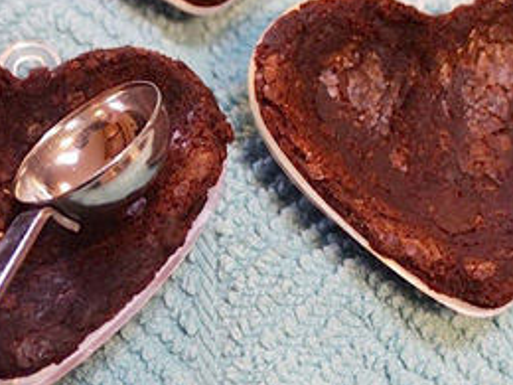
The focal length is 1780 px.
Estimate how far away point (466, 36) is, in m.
0.355
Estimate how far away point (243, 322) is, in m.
0.338
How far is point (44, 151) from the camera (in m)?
0.333
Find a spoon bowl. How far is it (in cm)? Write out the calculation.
Location: (97, 154)
Edges: (24, 204), (164, 107)
Span in pixels = sqrt((164 - 24)^2 + (204 - 107)^2) = 170 px
Actual span: about 3.2 cm
Depth = focal length * actual span / span in pixels = 1780 * 3.2 / 170 = 33.5 cm
